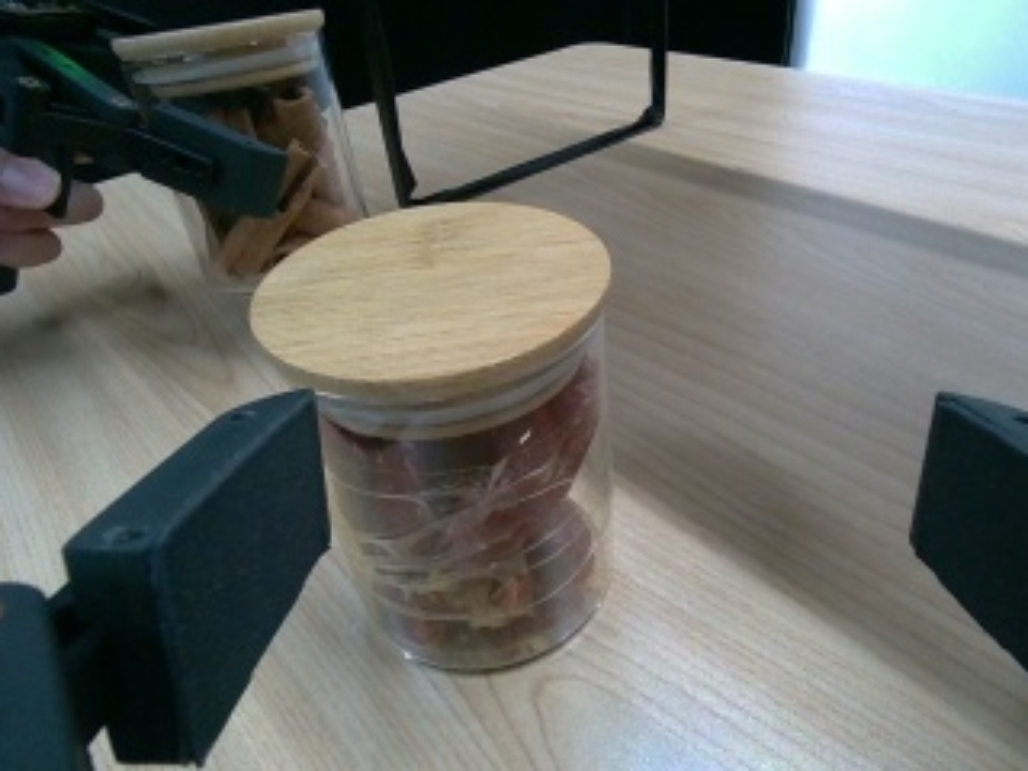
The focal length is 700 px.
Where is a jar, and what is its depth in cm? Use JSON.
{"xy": [428, 313], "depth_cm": 12.1}
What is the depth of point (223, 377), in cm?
26.2
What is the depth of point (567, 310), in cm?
11.8
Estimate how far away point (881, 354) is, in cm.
24.3
